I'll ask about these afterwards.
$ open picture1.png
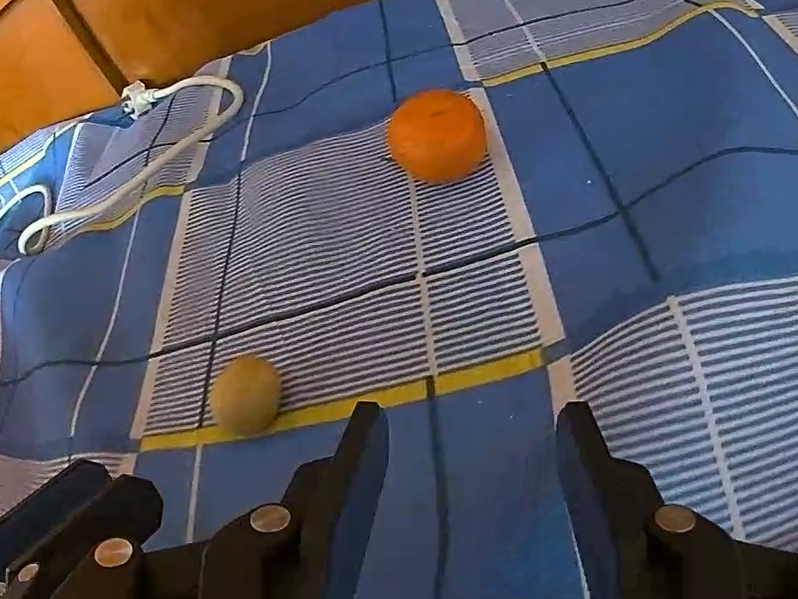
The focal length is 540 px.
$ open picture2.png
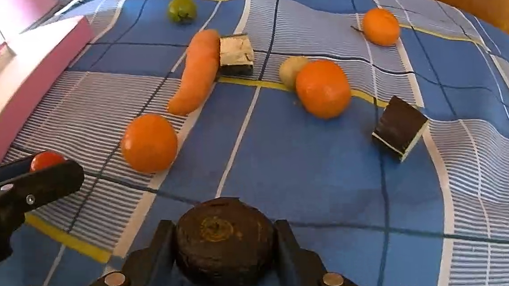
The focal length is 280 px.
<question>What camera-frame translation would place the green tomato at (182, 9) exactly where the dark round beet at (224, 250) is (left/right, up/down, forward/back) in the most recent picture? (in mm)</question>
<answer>right 44 millimeters, then down 193 millimeters, then back 171 millimeters</answer>
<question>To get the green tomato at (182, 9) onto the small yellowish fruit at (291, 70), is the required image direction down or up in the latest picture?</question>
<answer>down</answer>
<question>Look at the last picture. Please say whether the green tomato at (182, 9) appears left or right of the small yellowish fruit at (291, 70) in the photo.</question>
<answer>left</answer>
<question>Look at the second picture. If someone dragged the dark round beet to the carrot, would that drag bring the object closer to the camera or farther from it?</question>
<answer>farther</answer>
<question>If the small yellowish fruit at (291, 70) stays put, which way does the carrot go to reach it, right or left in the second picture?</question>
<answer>right</answer>
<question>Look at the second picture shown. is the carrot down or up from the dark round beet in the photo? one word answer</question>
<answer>up</answer>
